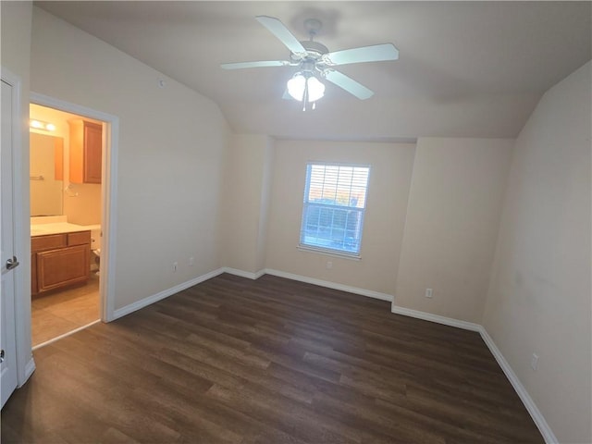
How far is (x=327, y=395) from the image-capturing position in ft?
6.76

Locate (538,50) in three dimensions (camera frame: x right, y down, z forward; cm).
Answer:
(175, -123, 188)

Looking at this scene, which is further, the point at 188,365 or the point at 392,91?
the point at 392,91

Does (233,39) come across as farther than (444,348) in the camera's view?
No

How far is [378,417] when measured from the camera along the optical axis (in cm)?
189

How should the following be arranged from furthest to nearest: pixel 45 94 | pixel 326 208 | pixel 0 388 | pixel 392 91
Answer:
pixel 326 208
pixel 392 91
pixel 45 94
pixel 0 388

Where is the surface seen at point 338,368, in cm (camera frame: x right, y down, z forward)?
(38, 134, 239)

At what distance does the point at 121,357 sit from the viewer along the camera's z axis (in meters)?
2.26

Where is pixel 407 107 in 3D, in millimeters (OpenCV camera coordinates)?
(1293, -1325, 3035)

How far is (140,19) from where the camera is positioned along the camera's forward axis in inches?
78.3

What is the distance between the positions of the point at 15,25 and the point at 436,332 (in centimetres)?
451

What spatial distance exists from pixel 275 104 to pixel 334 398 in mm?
3305

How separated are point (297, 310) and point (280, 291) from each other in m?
0.62

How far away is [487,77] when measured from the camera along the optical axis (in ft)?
7.62

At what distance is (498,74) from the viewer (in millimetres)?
2258

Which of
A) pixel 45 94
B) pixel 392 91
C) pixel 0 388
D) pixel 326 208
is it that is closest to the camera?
pixel 0 388

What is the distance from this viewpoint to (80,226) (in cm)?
381

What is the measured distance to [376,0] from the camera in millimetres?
1554

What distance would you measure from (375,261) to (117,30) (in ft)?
13.1

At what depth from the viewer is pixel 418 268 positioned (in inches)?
139

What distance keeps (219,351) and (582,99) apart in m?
3.65

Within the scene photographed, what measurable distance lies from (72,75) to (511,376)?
465 centimetres

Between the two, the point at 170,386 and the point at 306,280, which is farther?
the point at 306,280
